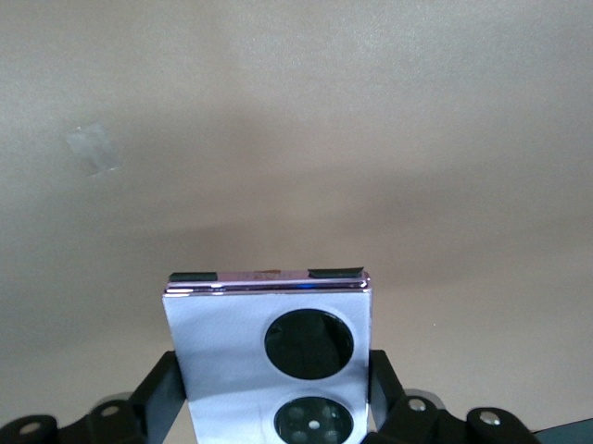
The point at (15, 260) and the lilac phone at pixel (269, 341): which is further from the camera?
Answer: point at (15, 260)
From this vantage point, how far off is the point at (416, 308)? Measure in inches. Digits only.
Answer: 11.1
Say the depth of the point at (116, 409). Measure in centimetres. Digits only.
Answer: 10.8
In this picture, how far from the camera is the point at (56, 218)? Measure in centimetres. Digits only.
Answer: 23.4
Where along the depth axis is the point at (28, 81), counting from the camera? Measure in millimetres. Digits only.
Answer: 204
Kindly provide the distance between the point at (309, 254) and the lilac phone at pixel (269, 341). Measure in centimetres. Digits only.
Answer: 13.4
